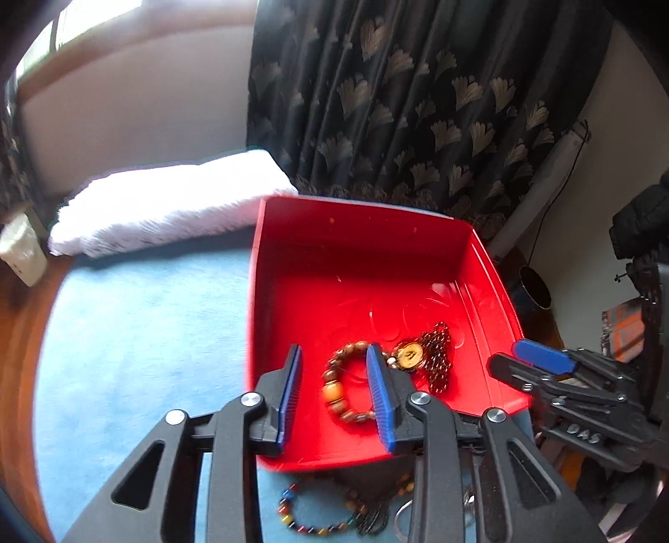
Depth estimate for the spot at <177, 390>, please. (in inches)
It's about 6.7 inches away.
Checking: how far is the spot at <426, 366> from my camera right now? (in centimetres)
22.7 centimetres or so.
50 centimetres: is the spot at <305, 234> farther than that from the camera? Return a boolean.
False
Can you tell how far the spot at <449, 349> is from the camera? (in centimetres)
25.4 centimetres.
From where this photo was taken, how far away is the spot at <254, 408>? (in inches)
About 2.8 inches.
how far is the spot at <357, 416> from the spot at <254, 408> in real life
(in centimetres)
I'd say 14.4 centimetres.
